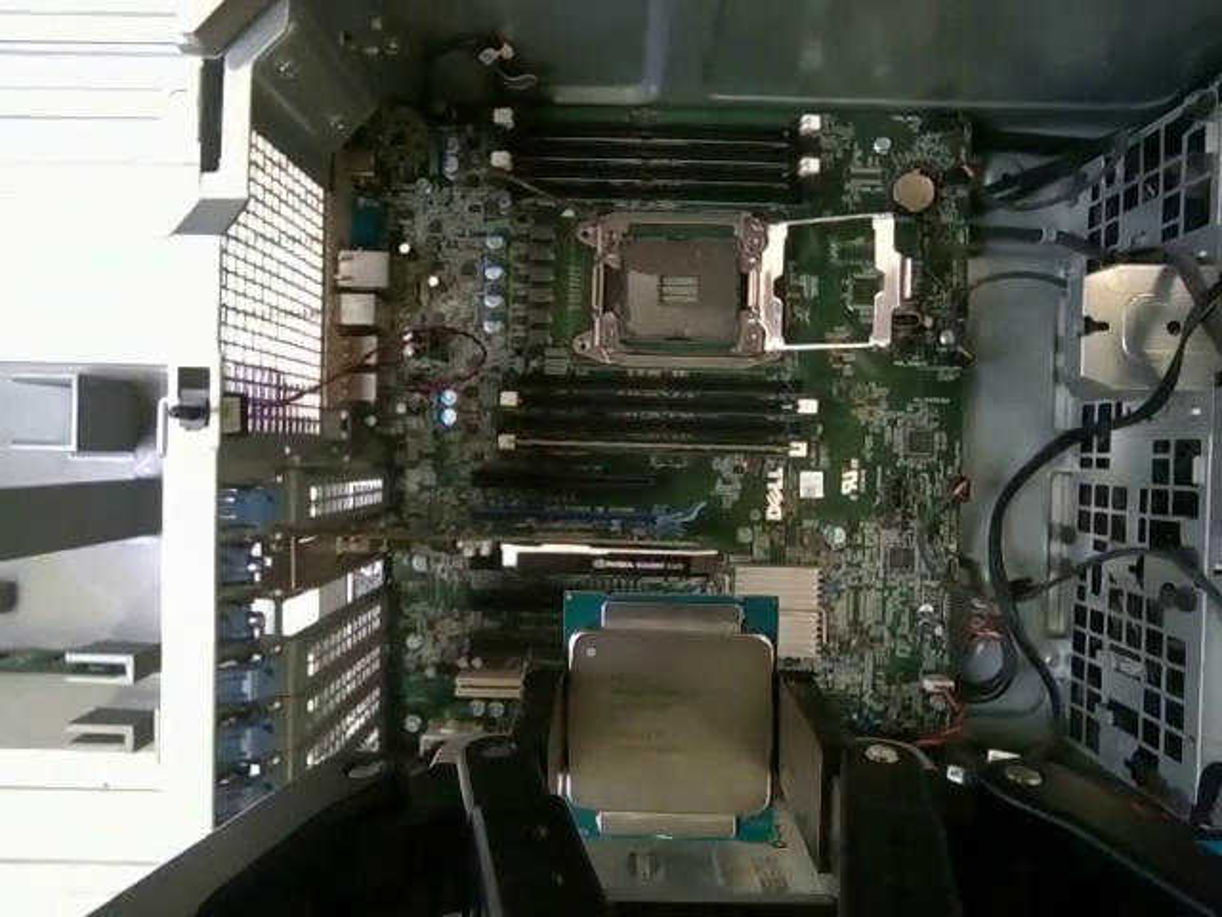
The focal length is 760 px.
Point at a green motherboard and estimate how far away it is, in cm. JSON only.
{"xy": [676, 377], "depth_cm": 37.3}
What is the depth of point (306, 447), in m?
0.32
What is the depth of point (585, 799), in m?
0.16
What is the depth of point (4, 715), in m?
0.40
